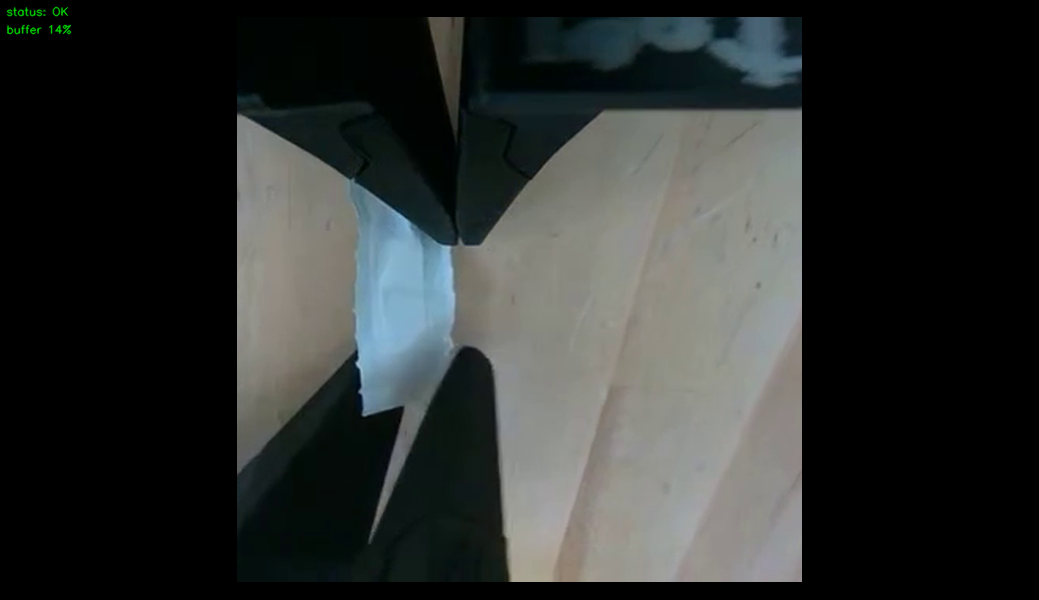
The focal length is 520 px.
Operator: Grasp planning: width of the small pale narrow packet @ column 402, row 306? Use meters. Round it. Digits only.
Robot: 0.02
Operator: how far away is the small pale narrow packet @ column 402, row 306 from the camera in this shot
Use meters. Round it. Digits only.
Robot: 0.09
